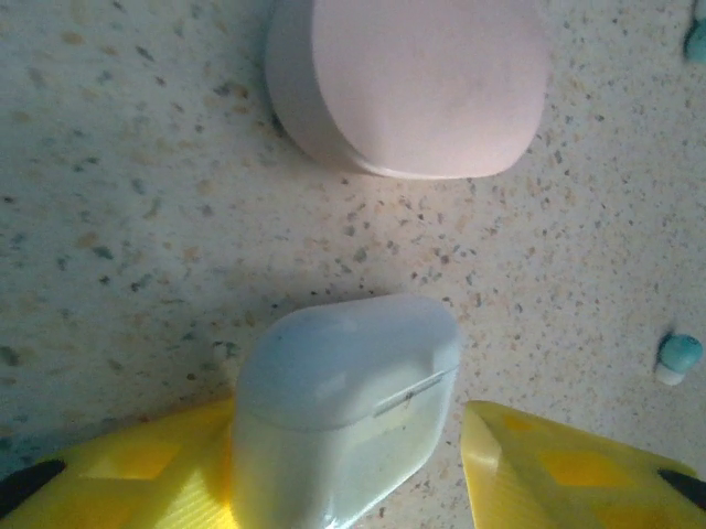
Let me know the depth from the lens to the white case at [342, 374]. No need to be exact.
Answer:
The camera is 0.07 metres from the white case at [342, 374].
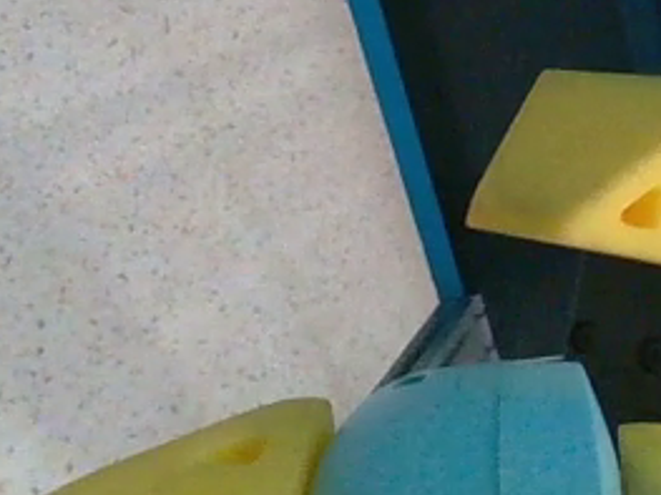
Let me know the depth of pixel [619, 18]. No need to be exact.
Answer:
The camera is 0.65 metres from pixel [619, 18].
